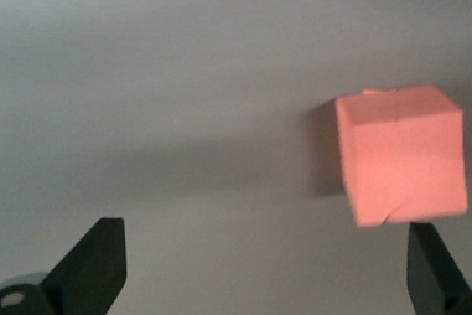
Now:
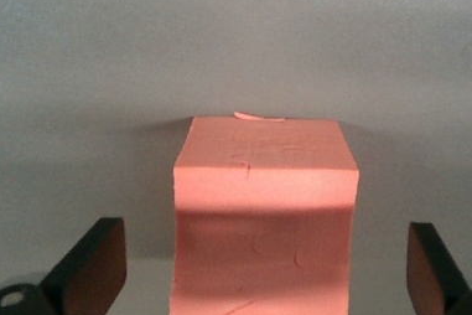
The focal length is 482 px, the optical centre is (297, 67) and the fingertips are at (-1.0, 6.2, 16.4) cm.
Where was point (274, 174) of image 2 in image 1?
[412, 120]
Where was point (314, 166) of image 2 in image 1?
[434, 112]
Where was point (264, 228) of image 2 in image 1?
[408, 156]
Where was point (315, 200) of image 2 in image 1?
[437, 134]
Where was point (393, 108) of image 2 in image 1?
[470, 69]
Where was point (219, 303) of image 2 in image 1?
[387, 206]
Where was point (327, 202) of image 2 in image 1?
[444, 134]
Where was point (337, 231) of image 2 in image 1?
[453, 151]
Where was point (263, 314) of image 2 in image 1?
[414, 209]
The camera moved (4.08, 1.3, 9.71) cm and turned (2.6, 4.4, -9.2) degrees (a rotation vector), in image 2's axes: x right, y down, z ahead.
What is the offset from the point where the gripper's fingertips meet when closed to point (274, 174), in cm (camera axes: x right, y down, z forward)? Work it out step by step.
Same point in image 1: (412, 120)
Lens distortion: small
Corrected for the turn = (412, 120) rotated by (-2.6, -4.4, 9.2) degrees = (363, 156)
Shift in x = 363 - 274 = 89 px
Pixels from centre = 363 - 297 = 66 px
Depth = (focal length × move right - pixels from centre × move ahead) / shift = (482 × 4.08 - 66 × 9.71) / 89 = (1966.56 - 640.86) / 89 = 1325.7 / 89 = 14.9 cm
Right of the camera = (x - centre x) × depth / focal length = (274 - 297) × 14.9 / 482 = -0.7 cm
Down from the camera = (y - centre y) × depth / focal length = (174 - 67) × 14.9 / 482 = 3.3 cm
From the fingertips = (right, down, depth) - fingertips = (-0.7, 3.3, 14.9) - (-1.0, 6.2, 16.4) = (0.3, -2.9, -1.5) cm
Would the fingertips close on that exact spot? no
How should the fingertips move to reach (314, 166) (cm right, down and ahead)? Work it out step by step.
Same point in image 1: (434, 112)
Lens distortion: small
Corrected for the turn = (434, 112) rotated by (-2.6, -4.4, 9.2) degrees = (385, 151)
Shift in x = 385 - 314 = 71 px
Pixels from centre = 385 - 297 = 88 px
Depth = (focal length × move right - pixels from centre × move ahead) / shift = (482 × 4.08 - 88 × 9.71) / 71 = (1966.56 - 854.48) / 71 = 1112.08 / 71 = 15.7 cm
Right of the camera = (x - centre x) × depth / focal length = (314 - 297) × 15.7 / 482 = 0.6 cm
Down from the camera = (y - centre y) × depth / focal length = (166 - 67) × 15.7 / 482 = 3.2 cm
From the fingertips = (right, down, depth) - fingertips = (0.6, 3.2, 15.7) - (-1.0, 6.2, 16.4) = (1.6, -3.0, -0.7) cm
Would the fingertips close on that exact spot? no
